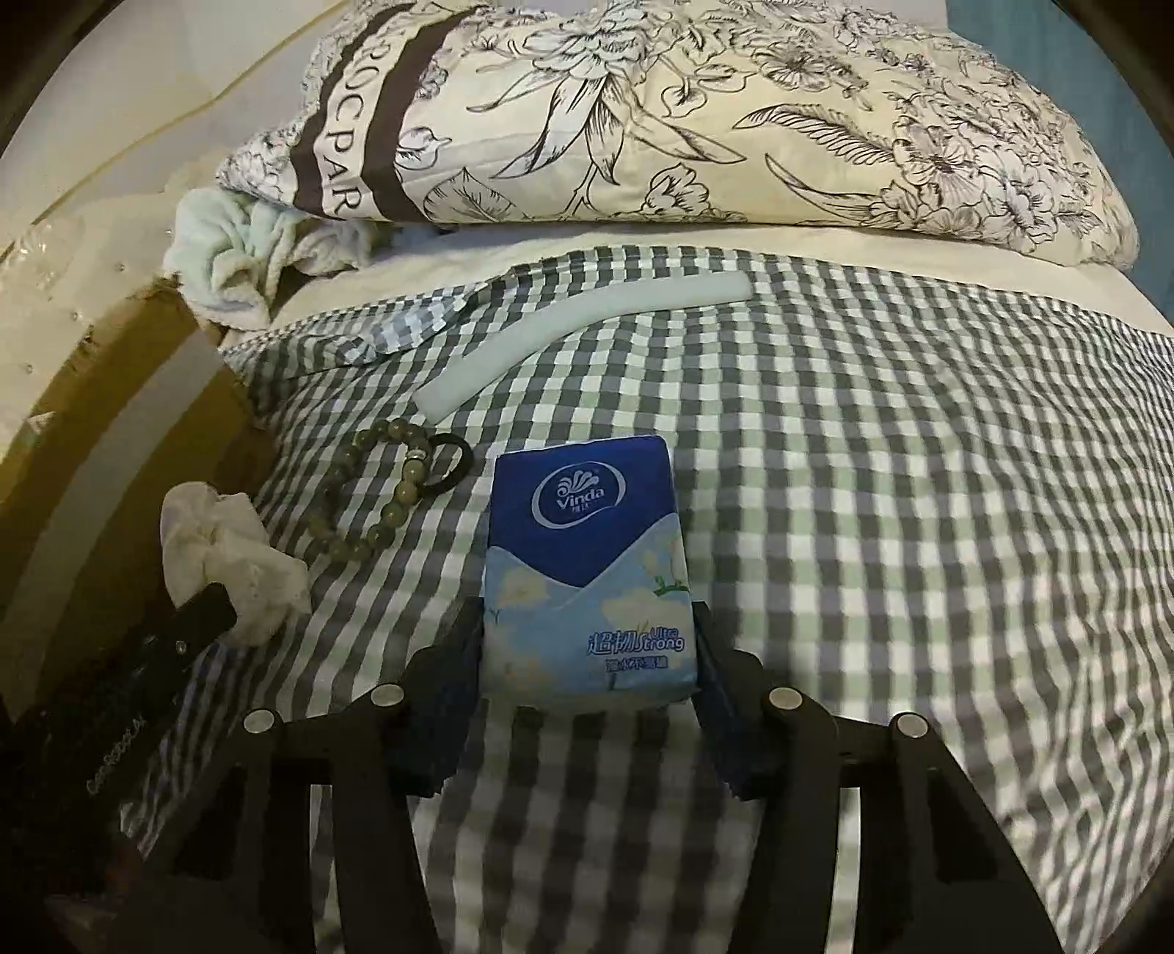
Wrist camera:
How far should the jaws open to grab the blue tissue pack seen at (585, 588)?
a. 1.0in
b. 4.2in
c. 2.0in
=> c. 2.0in
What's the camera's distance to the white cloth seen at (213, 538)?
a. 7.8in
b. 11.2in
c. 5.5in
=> c. 5.5in
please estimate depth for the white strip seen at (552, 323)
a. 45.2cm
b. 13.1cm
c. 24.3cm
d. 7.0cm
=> c. 24.3cm
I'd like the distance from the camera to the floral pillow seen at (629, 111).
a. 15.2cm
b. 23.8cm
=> b. 23.8cm
